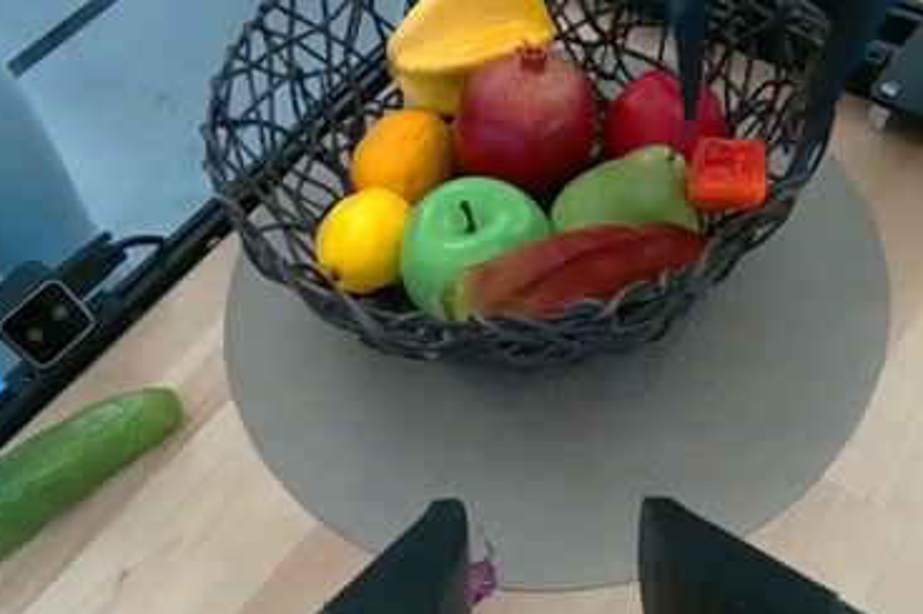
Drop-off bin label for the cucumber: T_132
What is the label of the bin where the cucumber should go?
The cucumber should go in the bin labelled T_132.
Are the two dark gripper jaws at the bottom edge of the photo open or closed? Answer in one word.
Open
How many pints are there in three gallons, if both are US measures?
24 pints
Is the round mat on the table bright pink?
No, the round mat is grey.
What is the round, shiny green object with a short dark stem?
A green apple
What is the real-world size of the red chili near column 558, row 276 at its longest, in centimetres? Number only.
11.1
